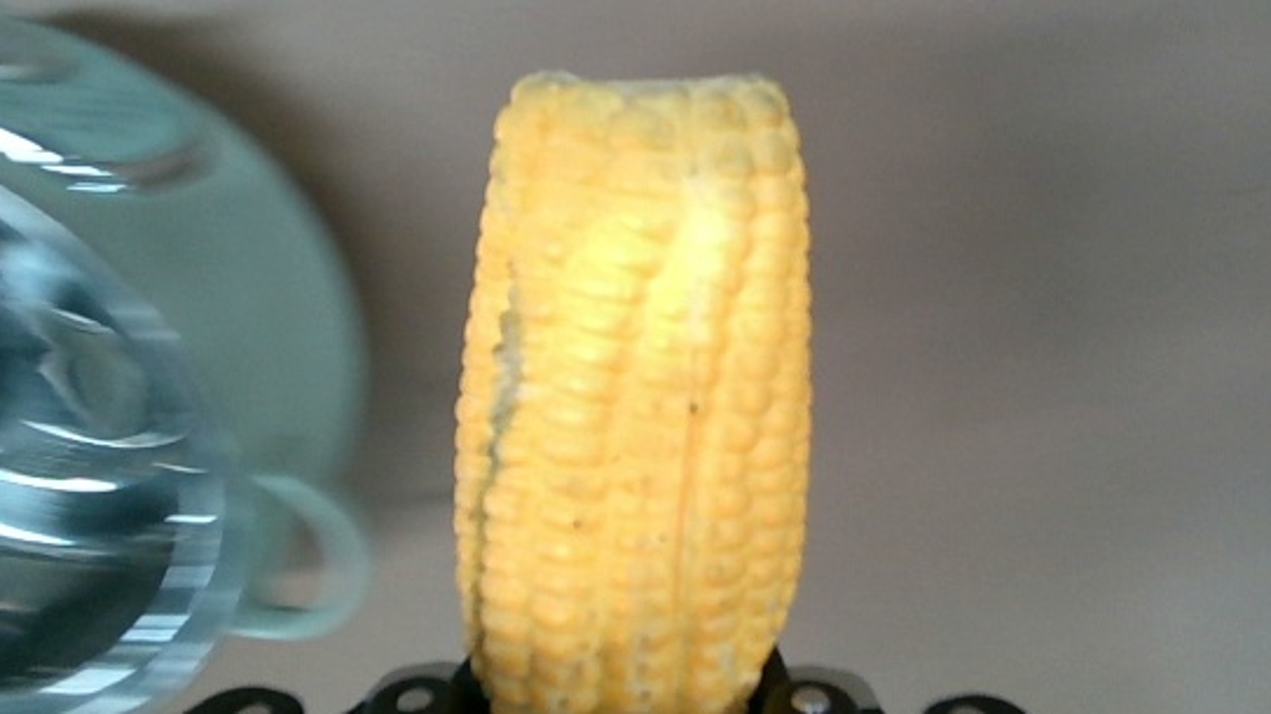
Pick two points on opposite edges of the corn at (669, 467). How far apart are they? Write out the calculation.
Physical span: about 4.4 cm
Edges: (457, 467), (808, 467)
Span in pixels = 808 - 457 = 351 px
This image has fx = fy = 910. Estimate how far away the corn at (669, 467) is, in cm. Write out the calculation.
Distance from the camera = focal length * physical span / span in pixels = 910 * 4.4 / 351 = 11.4 cm
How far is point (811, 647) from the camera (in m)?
0.482
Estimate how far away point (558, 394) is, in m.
0.105
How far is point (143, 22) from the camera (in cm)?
35.2
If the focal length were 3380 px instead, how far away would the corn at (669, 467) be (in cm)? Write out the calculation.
Distance from the camera = focal length * physical span / span in pixels = 3380 * 4.4 / 351 = 42.4 cm
